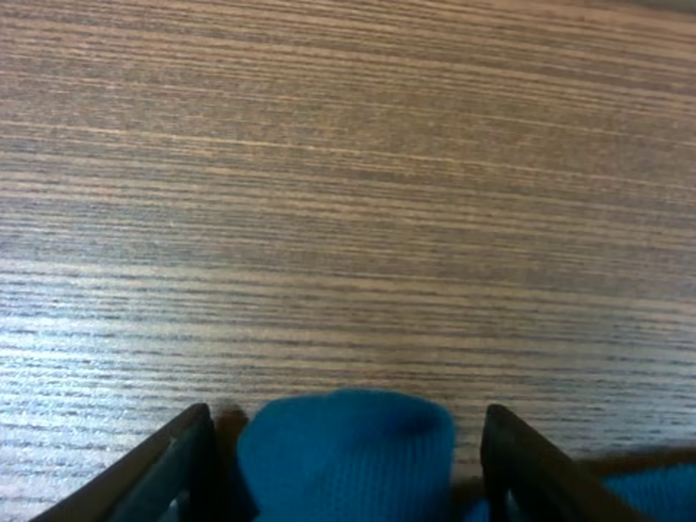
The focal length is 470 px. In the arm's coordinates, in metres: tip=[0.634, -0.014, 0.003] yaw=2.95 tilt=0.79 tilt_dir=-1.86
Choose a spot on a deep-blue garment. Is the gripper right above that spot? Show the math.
Deep-blue garment: pixel (344, 451)
Spot straight below the gripper: (348, 428)
Error right in the picture ≈ -0.001 m
Error up in the picture ≈ -0.003 m
Picture right, in the arm's axes = (cos(yaw), sin(yaw)) = (cos(2.95), sin(2.95)) = (-0.982, 0.190)
Picture up, in the arm's axes = (-sin(yaw), cos(yaw)) = (-0.190, -0.982)
Move = error right × picture right + error up × picture up = -0.001 × (-0.982, 0.190) + (-0.003) × (-0.190, -0.982) = (0.002, 0.003) m
New position = tip + move = (0.634, -0.014) + (0.002, 0.003) = (0.636, -0.011) m
Length of the move = √(0.002² + 0.003²) = 0.004 m
Lined up (within 0.02 m)? 0.004 < 0.02, so yes
